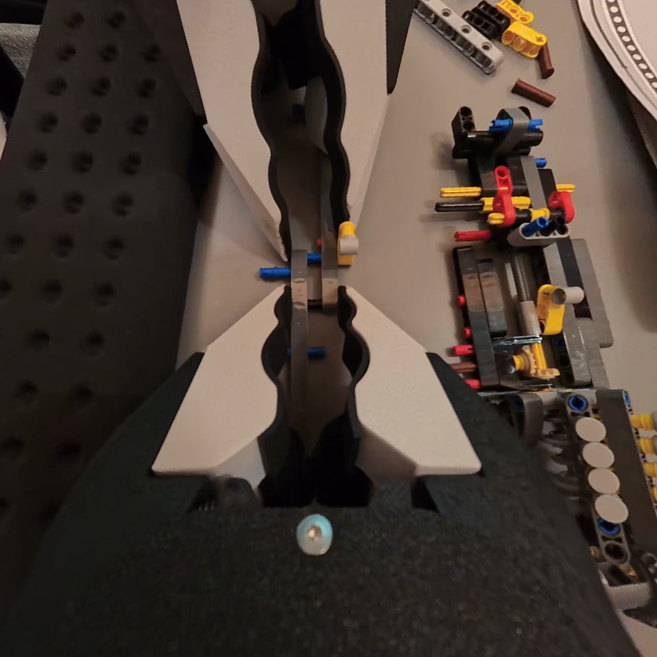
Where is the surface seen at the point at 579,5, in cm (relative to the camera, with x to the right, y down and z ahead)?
(15.2, -19.6, 18.6)

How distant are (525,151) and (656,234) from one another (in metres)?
0.08

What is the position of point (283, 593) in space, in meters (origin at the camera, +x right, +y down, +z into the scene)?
(-0.006, 0.038, 0.044)

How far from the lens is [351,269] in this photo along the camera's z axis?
15.6cm

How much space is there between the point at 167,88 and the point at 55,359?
0.14 m

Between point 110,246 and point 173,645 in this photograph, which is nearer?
point 173,645

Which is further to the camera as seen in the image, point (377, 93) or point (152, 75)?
point (152, 75)

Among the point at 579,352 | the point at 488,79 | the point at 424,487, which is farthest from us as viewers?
the point at 488,79

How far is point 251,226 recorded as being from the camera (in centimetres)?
16.0

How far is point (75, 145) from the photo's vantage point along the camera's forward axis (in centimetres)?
14.3

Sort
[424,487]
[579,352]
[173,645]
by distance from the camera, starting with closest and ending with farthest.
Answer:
[173,645], [424,487], [579,352]

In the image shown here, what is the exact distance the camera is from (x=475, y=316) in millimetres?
146

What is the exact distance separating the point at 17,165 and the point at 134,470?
173mm

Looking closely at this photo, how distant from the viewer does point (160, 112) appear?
5.80 inches

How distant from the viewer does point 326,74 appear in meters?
0.12

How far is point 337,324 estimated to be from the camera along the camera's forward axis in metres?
0.15

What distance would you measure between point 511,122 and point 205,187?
154mm

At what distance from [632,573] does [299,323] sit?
15.6cm

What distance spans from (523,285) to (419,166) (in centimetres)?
8.3

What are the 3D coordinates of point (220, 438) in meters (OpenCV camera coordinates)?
(-0.024, 0.025, 0.069)

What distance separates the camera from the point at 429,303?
0.15 metres

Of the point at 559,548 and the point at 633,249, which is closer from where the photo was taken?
the point at 559,548

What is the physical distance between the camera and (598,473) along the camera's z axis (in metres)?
0.10
